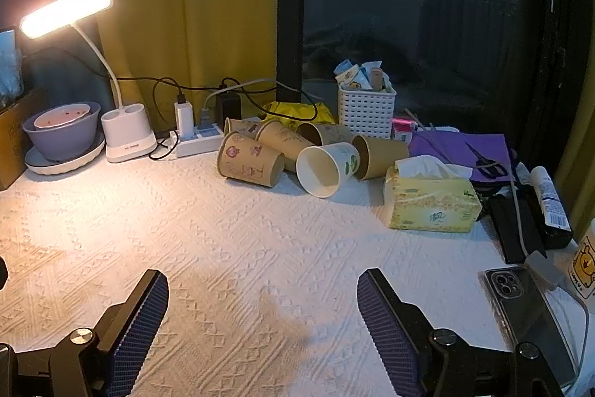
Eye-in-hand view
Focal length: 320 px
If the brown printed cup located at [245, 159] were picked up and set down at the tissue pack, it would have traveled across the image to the right.
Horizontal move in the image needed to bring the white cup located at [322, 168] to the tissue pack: right.
